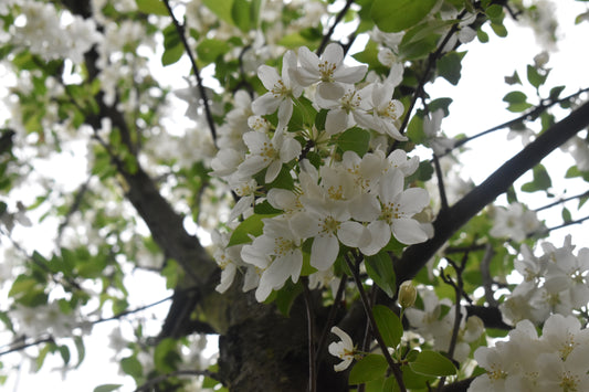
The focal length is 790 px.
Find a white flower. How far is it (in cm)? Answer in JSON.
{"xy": [274, 256], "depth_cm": 41.4}
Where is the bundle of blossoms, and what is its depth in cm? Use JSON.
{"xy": [313, 173], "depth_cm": 39.7}
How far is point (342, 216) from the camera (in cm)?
37.9
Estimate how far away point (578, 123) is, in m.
0.492
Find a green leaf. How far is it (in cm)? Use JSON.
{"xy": [248, 230], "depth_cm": 42.8}
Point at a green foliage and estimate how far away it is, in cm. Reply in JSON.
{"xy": [381, 272], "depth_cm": 39.9}
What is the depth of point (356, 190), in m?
0.387
